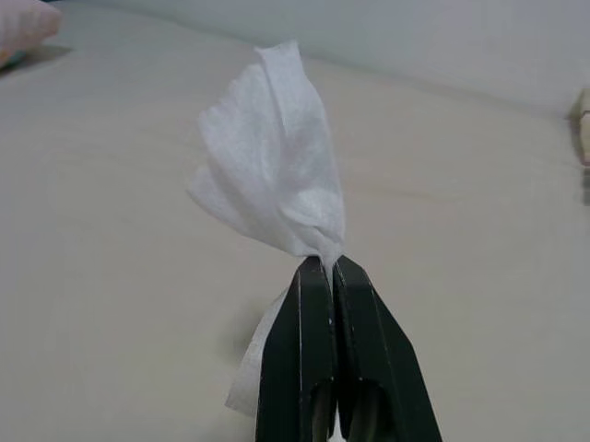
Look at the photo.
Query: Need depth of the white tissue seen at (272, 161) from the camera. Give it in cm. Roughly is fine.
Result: 11 centimetres, roughly.
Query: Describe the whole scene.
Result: A dark two-fingered gripper reaches up from the bottom of the view, pinching a thin, crumpled white sheet above a plain pale surface. Part of the sheet sticks up above the fingertips and part hangs down beside them. Blurry objects are partly visible at the upper left and right edges, and the background is otherwise bare.
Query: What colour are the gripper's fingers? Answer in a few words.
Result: Black or very dark
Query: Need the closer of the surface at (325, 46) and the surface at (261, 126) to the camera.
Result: The surface at (261, 126), I think.
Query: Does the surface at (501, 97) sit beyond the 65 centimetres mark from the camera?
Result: yes
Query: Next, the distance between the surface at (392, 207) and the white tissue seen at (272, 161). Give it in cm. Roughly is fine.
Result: Best guess: 37 centimetres.
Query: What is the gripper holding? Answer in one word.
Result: Tissue
